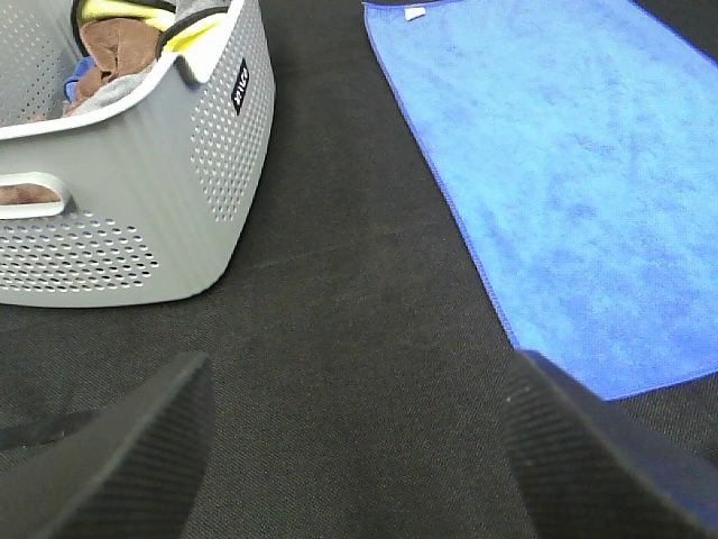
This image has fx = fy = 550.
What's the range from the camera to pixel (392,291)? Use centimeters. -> Looks like 44.1 cm.
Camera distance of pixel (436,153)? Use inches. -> Roughly 21.3 in from the viewpoint.
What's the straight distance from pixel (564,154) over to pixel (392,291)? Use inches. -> Close to 8.8 in.
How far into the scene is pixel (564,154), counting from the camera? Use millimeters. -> Depth: 523 mm.
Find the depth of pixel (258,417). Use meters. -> About 0.384 m from the camera.
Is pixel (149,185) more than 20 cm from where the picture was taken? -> Yes
